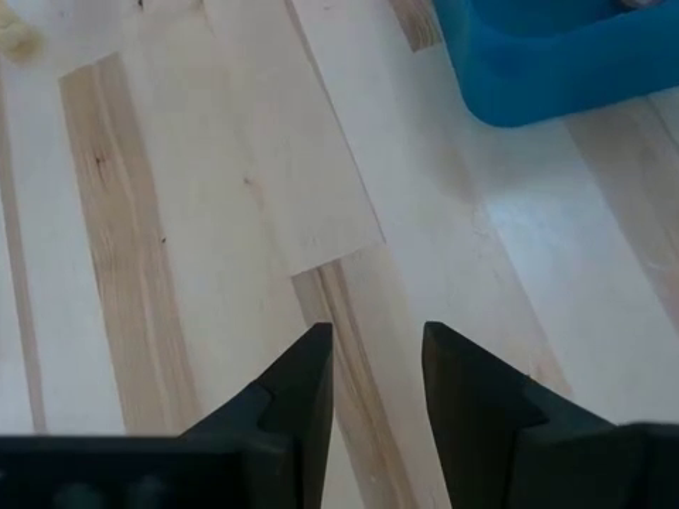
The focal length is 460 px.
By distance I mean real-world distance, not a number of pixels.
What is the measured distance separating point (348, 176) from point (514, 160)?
7.1cm

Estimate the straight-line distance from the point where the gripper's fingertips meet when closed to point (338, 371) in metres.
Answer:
0.082

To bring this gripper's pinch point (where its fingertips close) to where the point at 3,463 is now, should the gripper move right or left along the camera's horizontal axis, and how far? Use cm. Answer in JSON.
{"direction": "left", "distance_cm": 3.5}

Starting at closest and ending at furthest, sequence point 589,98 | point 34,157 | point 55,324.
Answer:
1. point 589,98
2. point 55,324
3. point 34,157

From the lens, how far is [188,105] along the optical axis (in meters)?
0.230

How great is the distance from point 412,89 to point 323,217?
72 millimetres

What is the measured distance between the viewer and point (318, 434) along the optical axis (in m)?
0.081

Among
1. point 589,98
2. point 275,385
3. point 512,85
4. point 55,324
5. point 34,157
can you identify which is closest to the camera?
point 275,385

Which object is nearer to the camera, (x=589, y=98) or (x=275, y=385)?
(x=275, y=385)

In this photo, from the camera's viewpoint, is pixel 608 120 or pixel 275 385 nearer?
pixel 275 385

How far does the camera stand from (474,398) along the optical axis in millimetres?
70

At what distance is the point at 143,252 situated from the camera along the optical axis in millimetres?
214

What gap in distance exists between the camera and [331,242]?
200 millimetres

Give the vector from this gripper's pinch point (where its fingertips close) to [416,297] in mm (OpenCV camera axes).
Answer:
(23, -3, 79)

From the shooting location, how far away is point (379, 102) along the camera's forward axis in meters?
0.213

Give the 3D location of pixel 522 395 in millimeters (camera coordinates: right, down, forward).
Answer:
(27, 21, 68)

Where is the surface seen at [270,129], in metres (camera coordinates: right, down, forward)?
(-0.033, -0.060, 0.219)

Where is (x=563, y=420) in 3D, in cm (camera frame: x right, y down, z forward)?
(3.0, 2.2, 6.0)

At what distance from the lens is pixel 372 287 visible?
0.192m

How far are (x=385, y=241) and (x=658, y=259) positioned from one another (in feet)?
0.344

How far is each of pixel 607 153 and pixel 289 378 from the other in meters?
0.175

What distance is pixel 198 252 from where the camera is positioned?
0.687ft

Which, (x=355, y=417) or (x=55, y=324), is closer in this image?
(x=355, y=417)

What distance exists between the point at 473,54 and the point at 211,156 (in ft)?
0.415

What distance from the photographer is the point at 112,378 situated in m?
0.201

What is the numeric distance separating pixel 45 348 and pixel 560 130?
0.251 m

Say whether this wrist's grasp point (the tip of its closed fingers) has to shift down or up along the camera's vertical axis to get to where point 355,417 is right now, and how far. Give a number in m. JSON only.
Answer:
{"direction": "down", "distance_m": 0.044}
